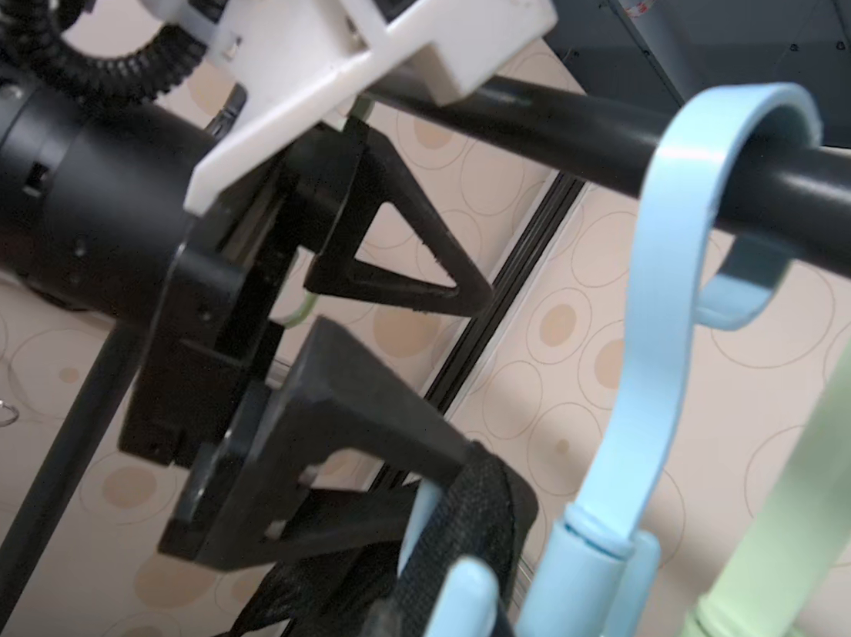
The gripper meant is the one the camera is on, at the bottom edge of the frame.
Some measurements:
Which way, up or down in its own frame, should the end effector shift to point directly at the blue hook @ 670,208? up
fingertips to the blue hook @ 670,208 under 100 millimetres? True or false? true
